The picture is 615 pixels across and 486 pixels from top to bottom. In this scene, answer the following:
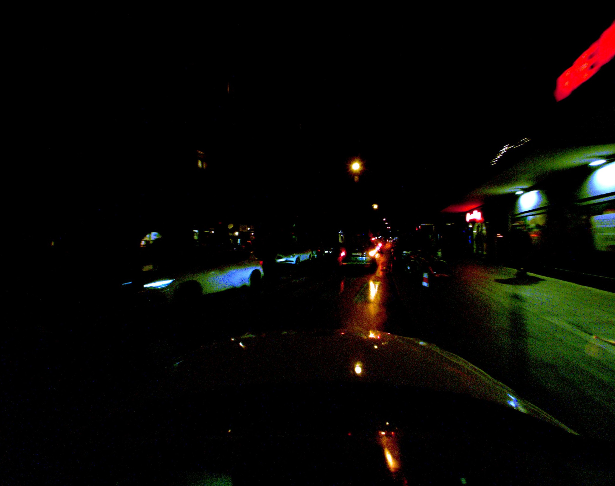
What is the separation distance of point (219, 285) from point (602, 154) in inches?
419

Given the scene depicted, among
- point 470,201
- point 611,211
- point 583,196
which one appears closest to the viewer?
point 611,211

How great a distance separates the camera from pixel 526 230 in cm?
828

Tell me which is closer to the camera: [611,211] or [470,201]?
[611,211]

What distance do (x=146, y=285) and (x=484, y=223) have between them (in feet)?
61.8

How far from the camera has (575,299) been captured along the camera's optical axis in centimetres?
507

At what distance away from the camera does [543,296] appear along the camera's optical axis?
17.8ft

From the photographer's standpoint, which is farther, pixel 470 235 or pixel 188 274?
pixel 470 235

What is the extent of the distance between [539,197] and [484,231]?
786 cm

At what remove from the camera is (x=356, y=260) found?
1220 cm

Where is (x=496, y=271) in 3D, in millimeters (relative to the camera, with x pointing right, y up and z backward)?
(7523, -1200, -9370)

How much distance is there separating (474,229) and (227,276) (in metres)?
17.5

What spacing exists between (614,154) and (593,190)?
97 cm

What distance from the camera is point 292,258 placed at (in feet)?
52.9

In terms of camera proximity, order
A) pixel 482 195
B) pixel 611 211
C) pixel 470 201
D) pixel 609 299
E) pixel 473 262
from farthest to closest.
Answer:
pixel 470 201, pixel 473 262, pixel 482 195, pixel 611 211, pixel 609 299

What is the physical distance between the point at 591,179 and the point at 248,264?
1024 cm

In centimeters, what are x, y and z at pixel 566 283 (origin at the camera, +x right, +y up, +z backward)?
(730, -119, -659)

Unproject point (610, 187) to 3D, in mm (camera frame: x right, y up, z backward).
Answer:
(7464, 1345, -5745)

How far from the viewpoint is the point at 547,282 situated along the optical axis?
6.88 metres

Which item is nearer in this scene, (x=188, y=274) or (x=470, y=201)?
(x=188, y=274)

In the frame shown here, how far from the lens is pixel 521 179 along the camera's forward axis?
8436 mm

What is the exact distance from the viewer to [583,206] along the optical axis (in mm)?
6623

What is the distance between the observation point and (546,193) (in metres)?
8.19
